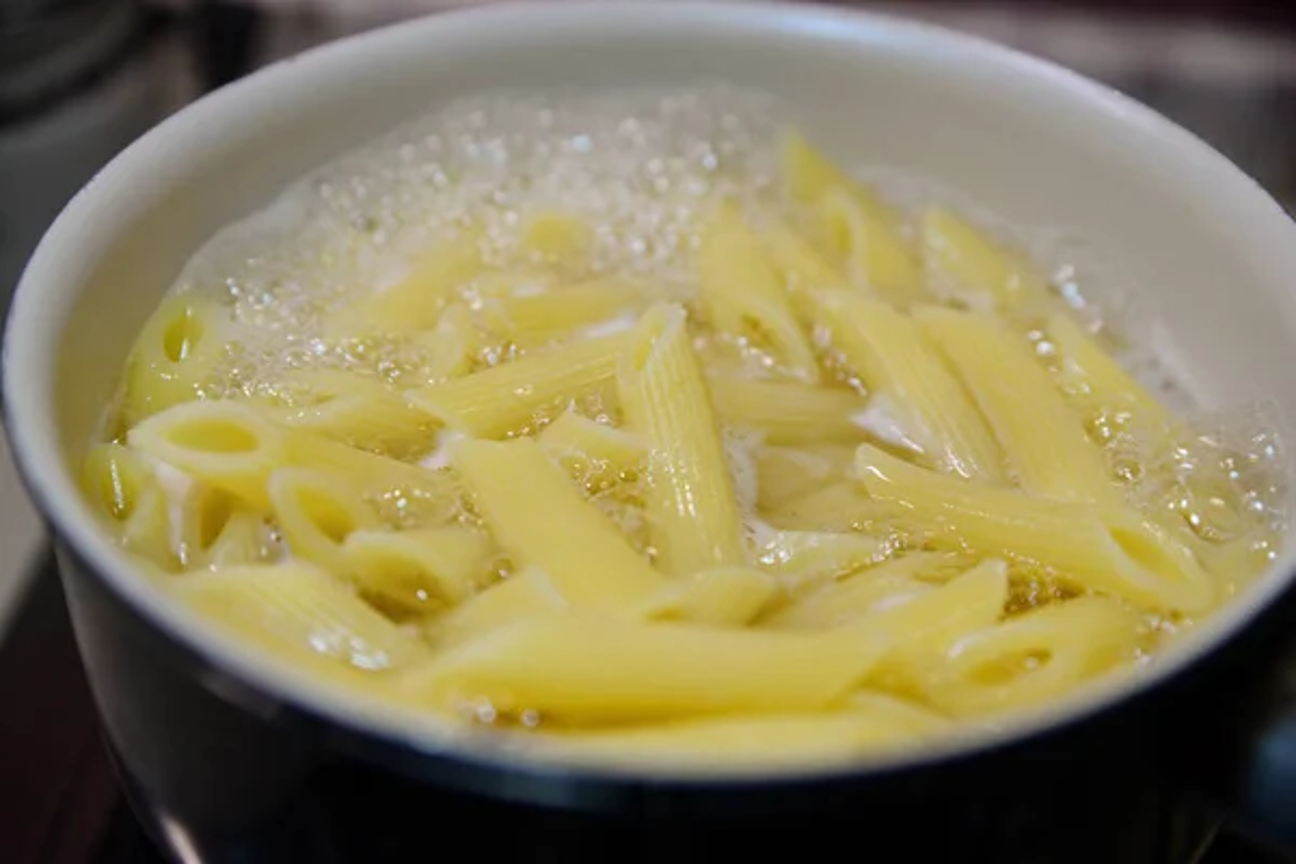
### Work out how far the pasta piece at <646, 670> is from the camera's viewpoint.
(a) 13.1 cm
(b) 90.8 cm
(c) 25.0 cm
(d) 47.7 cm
(c) 25.0 cm

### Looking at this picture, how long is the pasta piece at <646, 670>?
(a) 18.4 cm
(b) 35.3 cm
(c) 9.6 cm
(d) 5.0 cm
(d) 5.0 cm

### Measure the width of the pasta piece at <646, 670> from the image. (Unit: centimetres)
1.0 cm

